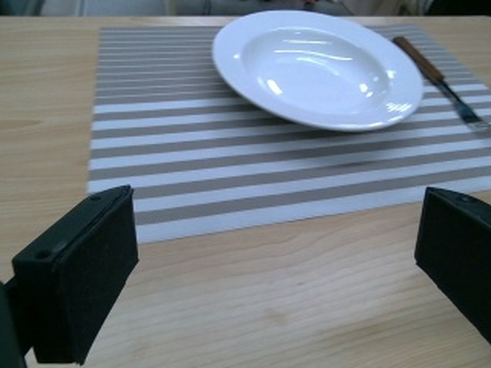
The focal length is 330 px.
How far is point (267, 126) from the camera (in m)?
0.314
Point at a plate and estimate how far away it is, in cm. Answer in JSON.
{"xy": [318, 69], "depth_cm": 37.1}
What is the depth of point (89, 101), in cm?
30.9
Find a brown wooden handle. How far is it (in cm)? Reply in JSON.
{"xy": [428, 69], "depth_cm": 40.0}
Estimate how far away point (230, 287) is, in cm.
21.3
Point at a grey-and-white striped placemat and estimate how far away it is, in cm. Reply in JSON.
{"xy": [227, 169], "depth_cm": 27.4}
